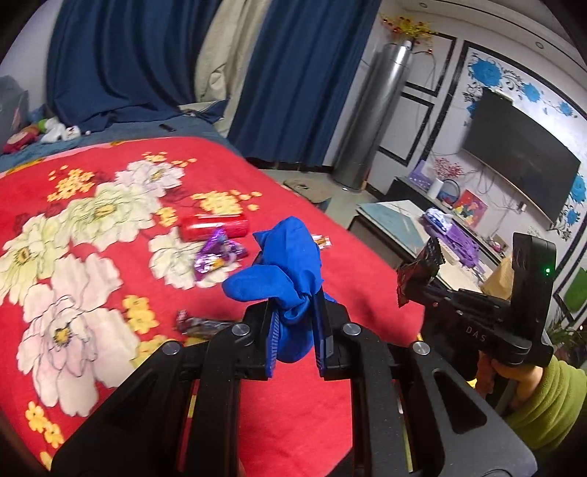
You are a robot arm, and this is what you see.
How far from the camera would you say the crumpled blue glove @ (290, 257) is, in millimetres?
98 millimetres
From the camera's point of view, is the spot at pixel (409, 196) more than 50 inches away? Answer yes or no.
yes
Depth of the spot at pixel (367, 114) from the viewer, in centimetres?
205.6 centimetres
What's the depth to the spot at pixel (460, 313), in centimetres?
14.5 centimetres
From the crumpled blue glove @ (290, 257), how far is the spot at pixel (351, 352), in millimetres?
48 millimetres
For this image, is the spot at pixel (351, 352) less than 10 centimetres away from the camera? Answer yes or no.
yes
